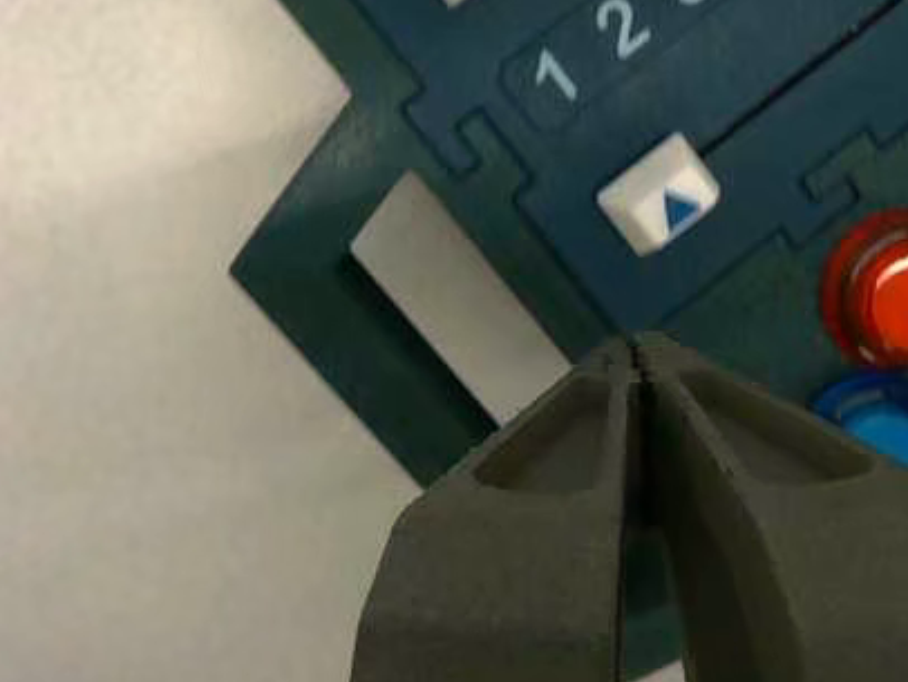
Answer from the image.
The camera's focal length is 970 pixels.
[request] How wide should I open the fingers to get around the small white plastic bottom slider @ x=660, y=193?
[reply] about 1.9 centimeters
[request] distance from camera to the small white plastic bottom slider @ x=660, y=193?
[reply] about 16.6 centimeters
